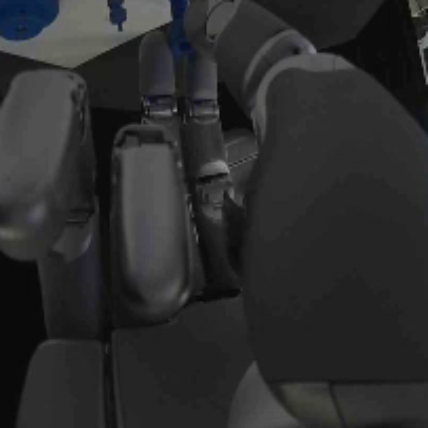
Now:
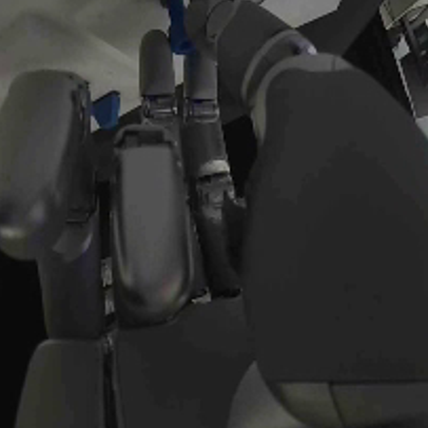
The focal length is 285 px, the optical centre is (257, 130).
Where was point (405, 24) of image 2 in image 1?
out of view
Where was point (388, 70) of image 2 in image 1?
[411, 56]
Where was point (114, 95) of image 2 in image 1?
out of view
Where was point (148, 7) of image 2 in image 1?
out of view
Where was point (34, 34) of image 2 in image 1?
out of view
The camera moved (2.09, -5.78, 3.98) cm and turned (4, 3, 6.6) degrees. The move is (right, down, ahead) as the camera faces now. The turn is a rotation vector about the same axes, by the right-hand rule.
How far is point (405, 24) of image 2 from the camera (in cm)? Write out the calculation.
Match in image 1: out of view, so can't triangulate
Depth ≈ 147.6 cm
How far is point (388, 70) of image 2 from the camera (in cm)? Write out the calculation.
Match in image 1: (411, 56)
Lens distortion: too large to triangulate
Depth ≈ 142.0 cm
